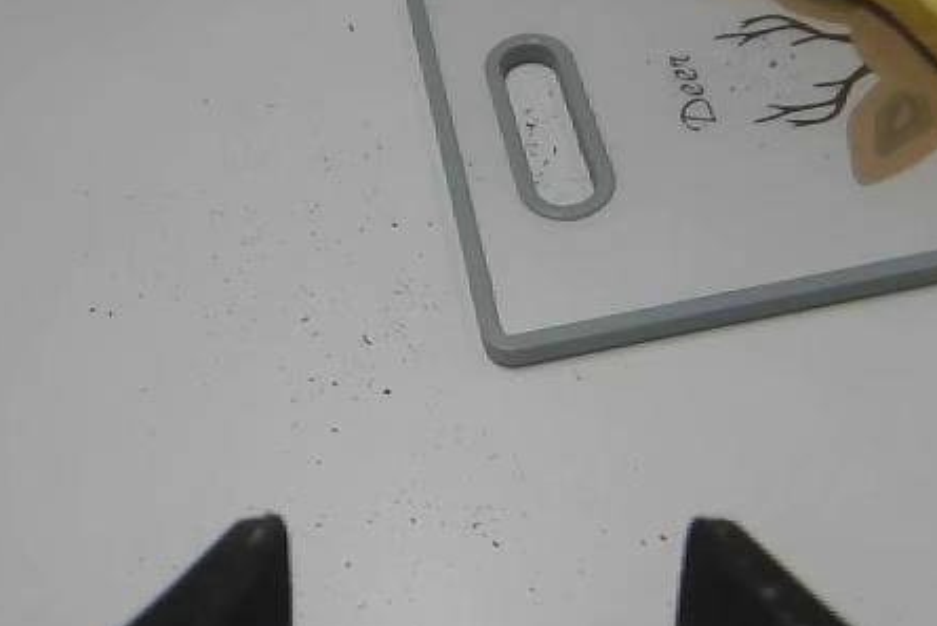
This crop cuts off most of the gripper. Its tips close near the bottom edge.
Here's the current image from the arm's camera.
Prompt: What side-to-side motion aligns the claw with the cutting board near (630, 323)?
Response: My estimate is 5.7 cm right.

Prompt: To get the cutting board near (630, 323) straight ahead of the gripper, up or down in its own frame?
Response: It's down.

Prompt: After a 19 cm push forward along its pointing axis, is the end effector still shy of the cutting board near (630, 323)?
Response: yes

